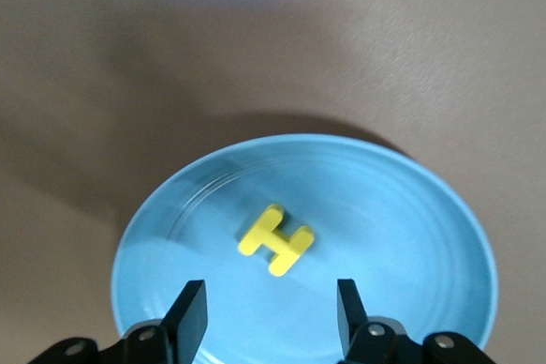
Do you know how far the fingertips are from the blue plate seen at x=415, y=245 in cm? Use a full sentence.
The gap from the gripper tips to the blue plate seen at x=415, y=245 is around 8.3 centimeters.
